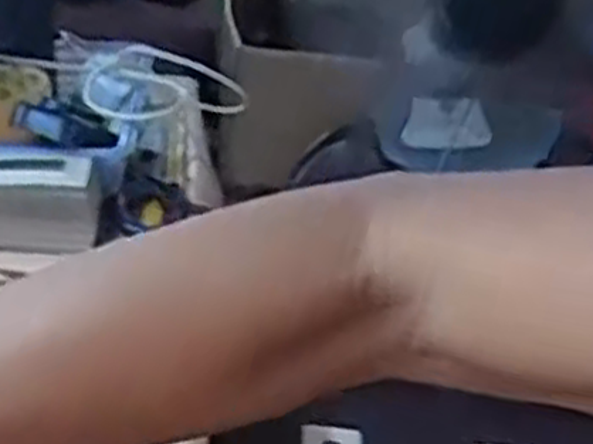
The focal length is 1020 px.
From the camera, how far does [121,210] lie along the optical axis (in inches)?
26.98

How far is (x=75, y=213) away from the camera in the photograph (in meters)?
0.663

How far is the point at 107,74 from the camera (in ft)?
2.658

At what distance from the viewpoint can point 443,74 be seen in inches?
35.82

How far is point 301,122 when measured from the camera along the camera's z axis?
1469mm

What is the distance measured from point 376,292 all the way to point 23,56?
22.19 inches

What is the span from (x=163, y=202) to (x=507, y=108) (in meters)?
0.389

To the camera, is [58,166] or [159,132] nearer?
[58,166]

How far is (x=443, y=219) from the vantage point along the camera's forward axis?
0.948 feet

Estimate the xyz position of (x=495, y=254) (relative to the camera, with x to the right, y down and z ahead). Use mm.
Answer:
(51, 8, 268)

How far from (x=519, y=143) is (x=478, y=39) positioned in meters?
0.182

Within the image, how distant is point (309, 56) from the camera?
1.664m

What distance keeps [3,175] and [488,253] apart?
45.2 centimetres

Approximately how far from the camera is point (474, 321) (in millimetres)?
272

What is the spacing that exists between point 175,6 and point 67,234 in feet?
4.318

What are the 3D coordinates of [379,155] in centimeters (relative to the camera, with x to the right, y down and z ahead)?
(7.7, -6.2, 96.0)

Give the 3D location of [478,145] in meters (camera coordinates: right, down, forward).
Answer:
(0.173, -0.073, 0.991)

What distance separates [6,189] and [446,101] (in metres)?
0.456

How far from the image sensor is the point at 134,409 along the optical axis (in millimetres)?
278
